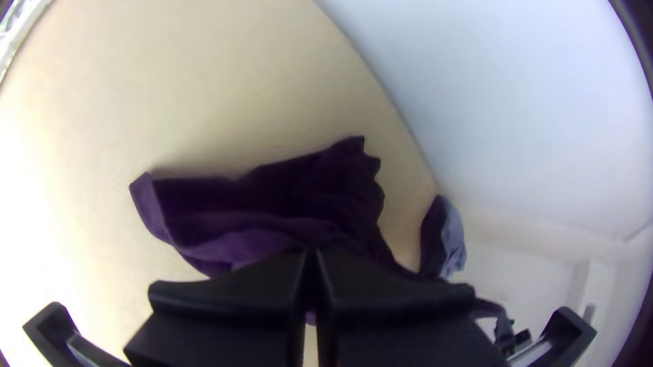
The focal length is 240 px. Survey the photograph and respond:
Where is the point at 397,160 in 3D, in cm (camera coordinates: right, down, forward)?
(19.9, -6.4, 50.7)

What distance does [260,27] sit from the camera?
0.232m

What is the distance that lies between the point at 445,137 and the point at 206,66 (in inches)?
26.39

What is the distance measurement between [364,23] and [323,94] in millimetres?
230

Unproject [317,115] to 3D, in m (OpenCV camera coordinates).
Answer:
(0.011, -0.103, 0.321)

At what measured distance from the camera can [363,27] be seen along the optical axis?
1.297 ft

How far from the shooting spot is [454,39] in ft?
1.044

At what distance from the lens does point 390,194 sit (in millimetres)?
506

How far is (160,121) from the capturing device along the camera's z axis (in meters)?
0.186

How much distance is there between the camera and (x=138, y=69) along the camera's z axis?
0.157m

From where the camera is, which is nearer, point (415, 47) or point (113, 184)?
point (113, 184)

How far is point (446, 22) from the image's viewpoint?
29.3cm

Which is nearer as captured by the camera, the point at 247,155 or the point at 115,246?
the point at 115,246

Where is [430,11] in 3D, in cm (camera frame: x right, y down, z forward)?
(21.5, -31.5, 28.9)

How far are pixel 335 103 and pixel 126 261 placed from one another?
0.346m

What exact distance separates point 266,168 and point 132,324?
254mm

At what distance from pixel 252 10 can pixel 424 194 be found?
67.5cm

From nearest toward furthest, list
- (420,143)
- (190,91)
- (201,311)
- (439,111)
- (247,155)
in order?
(201,311)
(190,91)
(247,155)
(439,111)
(420,143)

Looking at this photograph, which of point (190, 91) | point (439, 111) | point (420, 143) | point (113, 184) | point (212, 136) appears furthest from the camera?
point (420, 143)

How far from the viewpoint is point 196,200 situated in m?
0.200

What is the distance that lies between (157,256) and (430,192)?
766mm

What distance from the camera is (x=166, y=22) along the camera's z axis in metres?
0.159
